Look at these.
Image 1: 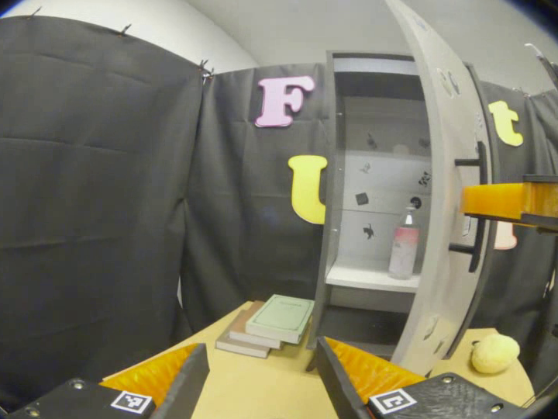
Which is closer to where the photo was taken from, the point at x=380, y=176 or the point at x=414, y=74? The point at x=414, y=74
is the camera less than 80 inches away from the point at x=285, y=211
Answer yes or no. Yes
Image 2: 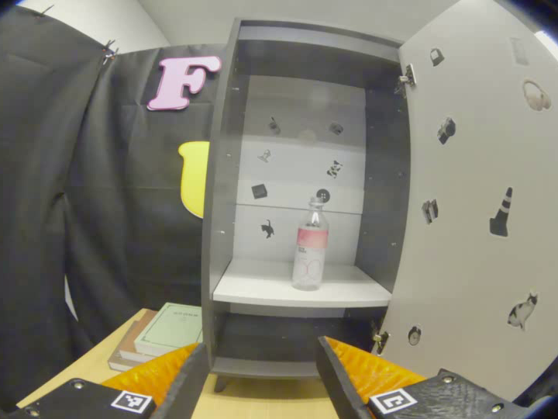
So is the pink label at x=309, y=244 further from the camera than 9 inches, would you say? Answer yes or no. Yes
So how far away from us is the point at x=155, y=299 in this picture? About 34.1 inches
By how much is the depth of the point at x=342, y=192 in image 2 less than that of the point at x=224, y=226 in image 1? 17.3 inches
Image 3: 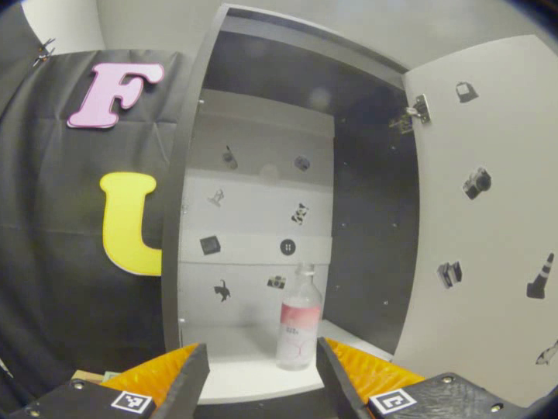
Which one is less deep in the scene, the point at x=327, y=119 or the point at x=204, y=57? The point at x=204, y=57
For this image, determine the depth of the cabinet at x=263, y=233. About 22.7 inches
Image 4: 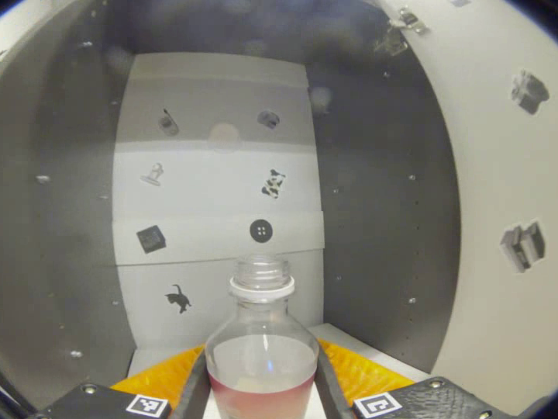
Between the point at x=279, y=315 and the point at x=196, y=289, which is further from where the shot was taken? The point at x=196, y=289
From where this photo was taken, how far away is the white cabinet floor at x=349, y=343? About 14.0 inches
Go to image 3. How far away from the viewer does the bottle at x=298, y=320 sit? About 13.6 inches
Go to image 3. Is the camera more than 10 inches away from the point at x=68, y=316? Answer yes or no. Yes
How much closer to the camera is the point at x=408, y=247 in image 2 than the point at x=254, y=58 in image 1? 84.9 inches
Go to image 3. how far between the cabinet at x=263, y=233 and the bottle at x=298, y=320 About 10.8 inches
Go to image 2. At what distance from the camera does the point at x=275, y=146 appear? About 28.1 inches
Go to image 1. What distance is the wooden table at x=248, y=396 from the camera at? About 18.9 inches
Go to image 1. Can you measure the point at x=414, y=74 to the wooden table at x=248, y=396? About 42.0 inches
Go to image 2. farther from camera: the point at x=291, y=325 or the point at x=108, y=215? The point at x=108, y=215
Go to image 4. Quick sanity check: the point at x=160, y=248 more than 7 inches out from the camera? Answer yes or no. Yes
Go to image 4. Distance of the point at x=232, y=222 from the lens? About 16.1 inches
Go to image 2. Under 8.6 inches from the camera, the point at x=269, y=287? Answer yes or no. No
